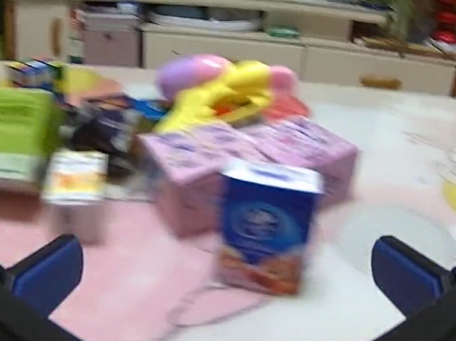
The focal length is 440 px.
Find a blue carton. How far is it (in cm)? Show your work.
Position in the image: (266, 225)
Edge pixels: (219, 219), (310, 235)
Apparent size = sqrt((310 - 219)^2 + (235 - 219)^2) = 92 px
Actual size ≈ 5.0 cm
Distance from the camera = focal length * actual size / apparent size = 440 * 5.0 / 92 = 23.9 cm
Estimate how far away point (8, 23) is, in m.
1.43
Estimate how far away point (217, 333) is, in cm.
21.8
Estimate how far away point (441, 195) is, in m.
0.33
